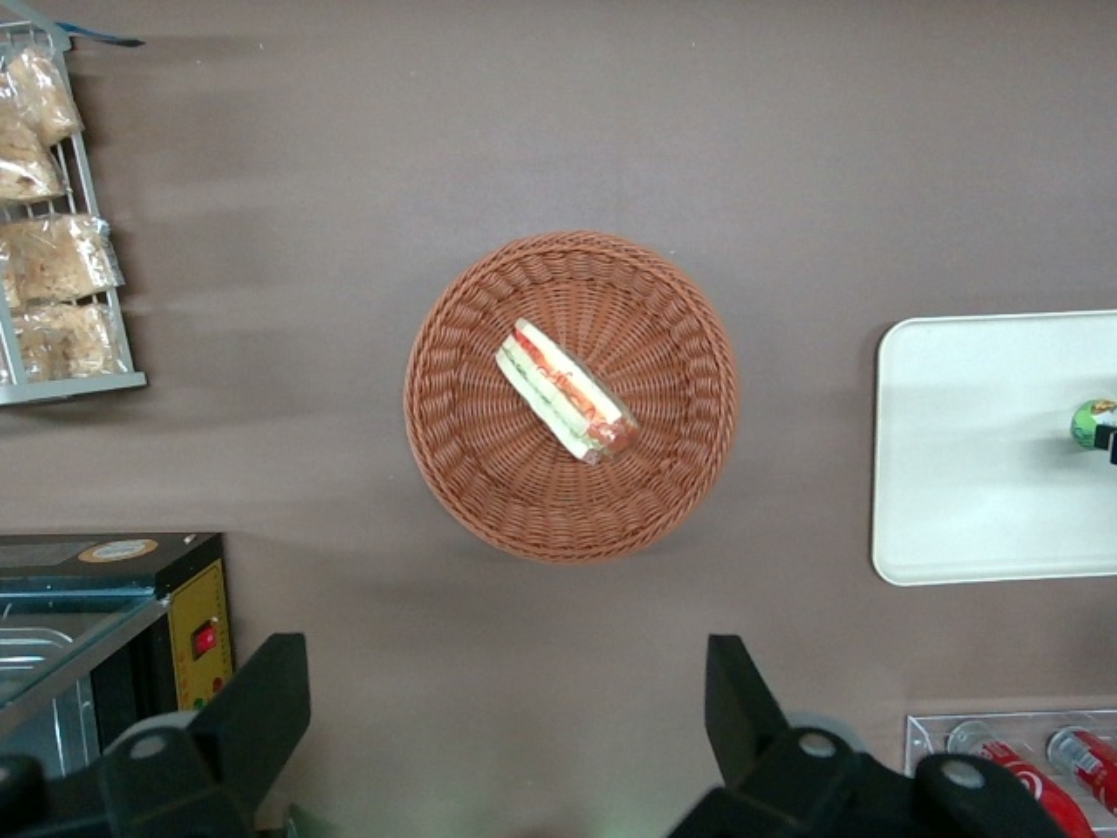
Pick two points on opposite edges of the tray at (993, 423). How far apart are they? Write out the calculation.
True size ~ 25.4 cm
Endpoints: (993, 316), (993, 580)
Size in the image = 580 - 316 = 264 px
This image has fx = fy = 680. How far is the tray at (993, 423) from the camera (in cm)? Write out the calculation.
Depth = focal length * true size / size in the image = 680 * 25.4 / 264 = 65.4 cm
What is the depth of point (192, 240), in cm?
59.1
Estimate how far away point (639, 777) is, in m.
0.68
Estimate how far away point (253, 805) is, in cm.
11.2
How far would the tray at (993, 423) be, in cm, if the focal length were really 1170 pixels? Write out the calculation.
Depth = focal length * true size / size in the image = 1170 * 25.4 / 264 = 112.6 cm
